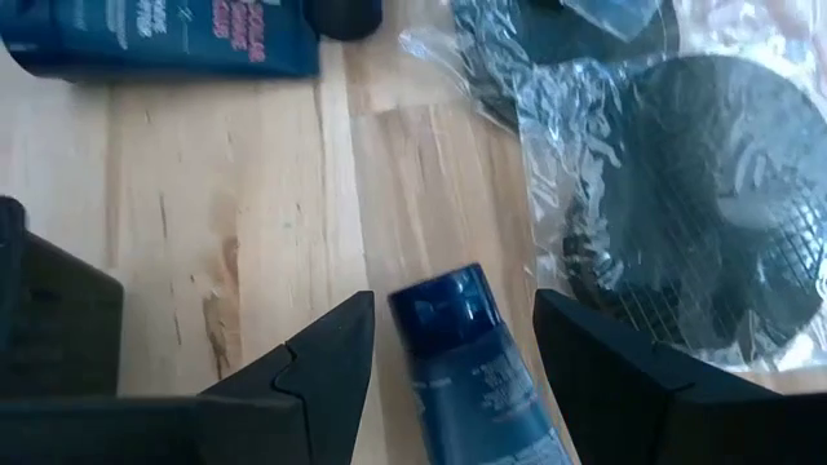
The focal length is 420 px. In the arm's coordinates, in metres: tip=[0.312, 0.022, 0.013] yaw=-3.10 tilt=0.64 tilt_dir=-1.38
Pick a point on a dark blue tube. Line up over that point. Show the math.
Dark blue tube: pixel (459, 354)
Spot straight below the gripper: (463, 303)
Offset right in the image ≈ -0.002 m
Offset up in the image ≈ -0.013 m
Image right, in the arm's axes = (cos(yaw), sin(yaw)) = (cos(-3.10), sin(-3.10)) = (-0.999, -0.042)
Image up, in the arm's axes = (-sin(yaw), cos(yaw)) = (0.042, -0.999)
Move = offset right × image right + offset up × image up = -0.002 × (-0.999, -0.042) + (-0.013) × (0.042, -0.999) = (0.001, 0.013) m
Target = tip + move = (0.312, 0.022) + (0.001, 0.013) = (0.313, 0.035) m
Length of the move = √(0.001² + 0.013²) = 0.013 m
Lined up before the move (within 0.02 m)? 0.013 < 0.02, so yes
